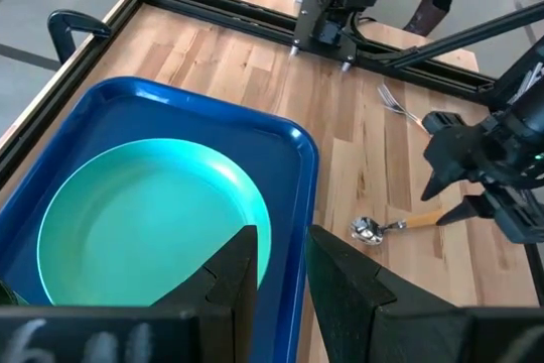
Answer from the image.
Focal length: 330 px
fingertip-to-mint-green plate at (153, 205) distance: 336mm
